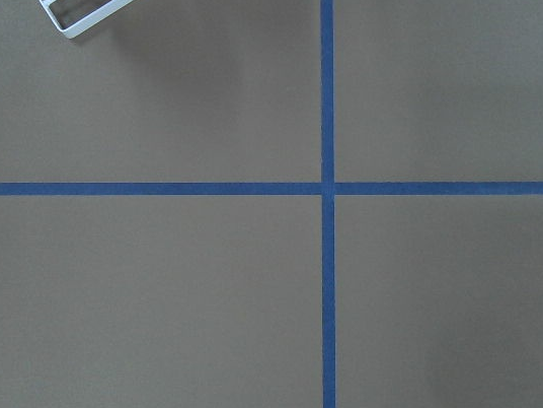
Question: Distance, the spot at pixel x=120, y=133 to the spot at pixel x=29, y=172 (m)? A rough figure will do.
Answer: 0.08 m

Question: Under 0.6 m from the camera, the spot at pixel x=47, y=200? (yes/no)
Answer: Yes

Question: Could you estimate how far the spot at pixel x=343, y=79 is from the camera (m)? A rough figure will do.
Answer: 0.37 m

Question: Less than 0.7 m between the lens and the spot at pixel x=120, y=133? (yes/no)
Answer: Yes

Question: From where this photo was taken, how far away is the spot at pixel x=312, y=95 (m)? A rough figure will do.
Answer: 0.37 m

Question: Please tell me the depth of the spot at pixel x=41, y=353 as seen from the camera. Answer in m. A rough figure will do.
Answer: 0.37 m

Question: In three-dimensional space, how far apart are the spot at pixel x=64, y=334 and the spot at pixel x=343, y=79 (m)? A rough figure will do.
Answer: 0.30 m

